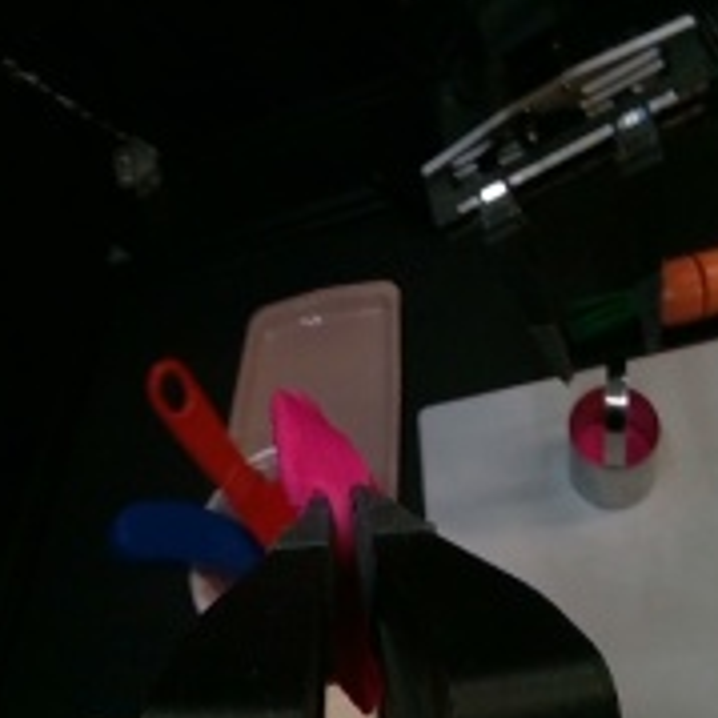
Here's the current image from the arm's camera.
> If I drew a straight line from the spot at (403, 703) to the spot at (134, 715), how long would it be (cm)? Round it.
The distance from the spot at (403, 703) to the spot at (134, 715) is 36 cm.
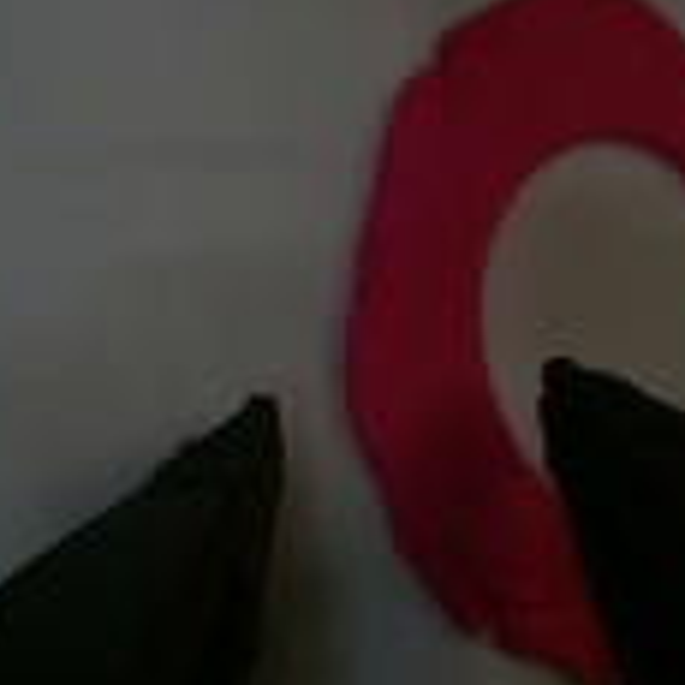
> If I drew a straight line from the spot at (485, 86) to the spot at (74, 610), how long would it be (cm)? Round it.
The distance from the spot at (485, 86) to the spot at (74, 610) is 10 cm.
